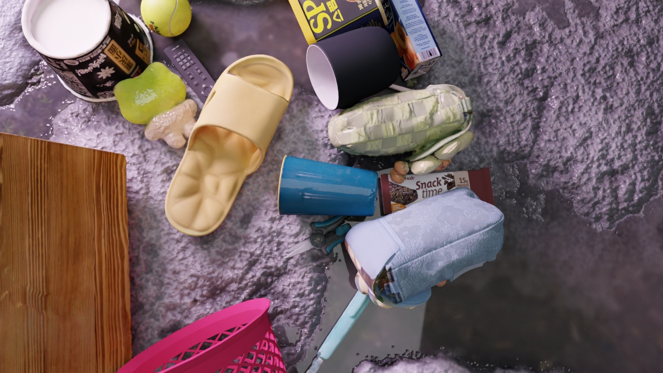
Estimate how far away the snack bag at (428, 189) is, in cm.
65.6
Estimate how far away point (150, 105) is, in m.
0.61
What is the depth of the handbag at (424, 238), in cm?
60.1
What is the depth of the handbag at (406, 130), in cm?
62.3
